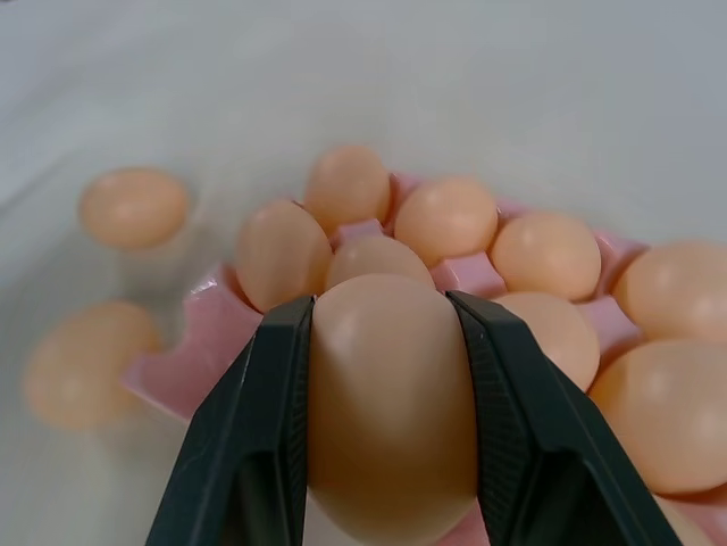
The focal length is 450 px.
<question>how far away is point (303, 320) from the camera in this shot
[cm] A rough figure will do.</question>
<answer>8 centimetres</answer>
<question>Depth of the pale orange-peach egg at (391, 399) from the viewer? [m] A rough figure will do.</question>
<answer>0.07 metres</answer>
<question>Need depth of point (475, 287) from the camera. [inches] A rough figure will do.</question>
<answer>6 inches</answer>
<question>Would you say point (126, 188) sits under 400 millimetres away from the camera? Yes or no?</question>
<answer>Yes</answer>
